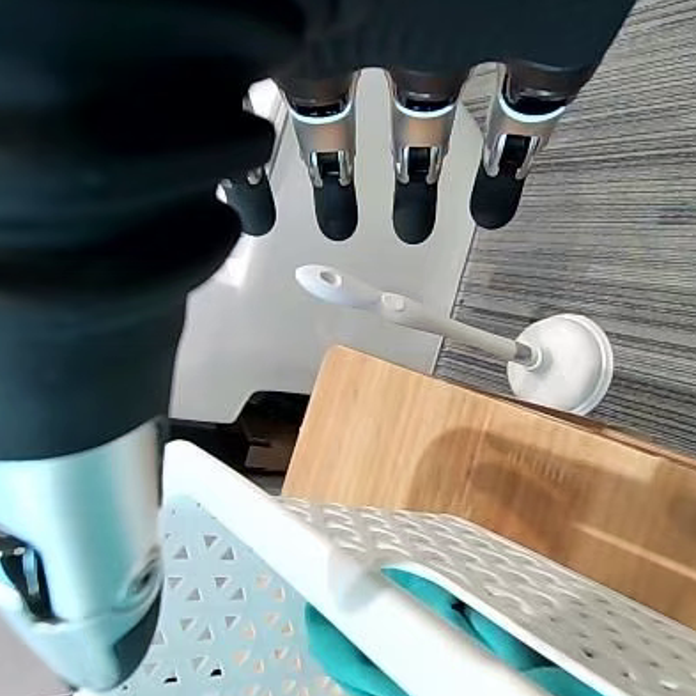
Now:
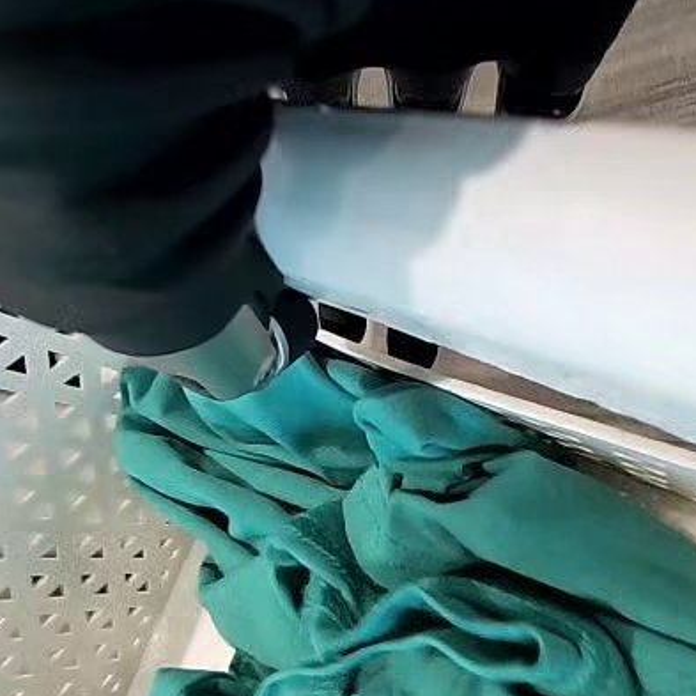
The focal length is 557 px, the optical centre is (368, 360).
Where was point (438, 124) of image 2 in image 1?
moved
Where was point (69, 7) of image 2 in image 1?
on the gripper
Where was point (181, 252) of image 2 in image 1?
on the gripper
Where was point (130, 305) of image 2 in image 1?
on the gripper
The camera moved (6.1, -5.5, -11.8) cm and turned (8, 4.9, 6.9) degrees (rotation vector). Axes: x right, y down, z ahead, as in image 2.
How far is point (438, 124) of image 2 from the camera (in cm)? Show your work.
Same point in image 1: it moved, so can't triangulate
Estimated depth ≈ 8.2 cm
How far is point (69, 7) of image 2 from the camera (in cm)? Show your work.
Same point in image 1: it moves with the camera, so can't triangulate
Estimated depth ≈ 4.1 cm
